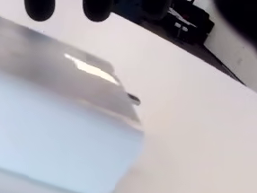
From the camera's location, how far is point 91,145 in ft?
0.274

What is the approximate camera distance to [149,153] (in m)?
0.127

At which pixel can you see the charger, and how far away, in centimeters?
[33,120], 7.8 centimeters

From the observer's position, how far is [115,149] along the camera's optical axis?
85 millimetres

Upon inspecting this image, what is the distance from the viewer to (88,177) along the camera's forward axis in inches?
3.47

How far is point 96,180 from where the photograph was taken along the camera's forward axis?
89 mm

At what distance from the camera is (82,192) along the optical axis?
0.296ft

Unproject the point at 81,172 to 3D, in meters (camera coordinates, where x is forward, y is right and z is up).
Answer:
(0.087, -0.011, -0.018)

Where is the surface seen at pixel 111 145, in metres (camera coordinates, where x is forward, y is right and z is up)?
(0.085, -0.004, -0.011)

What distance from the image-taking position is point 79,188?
0.293 ft

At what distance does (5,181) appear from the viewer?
0.079 meters
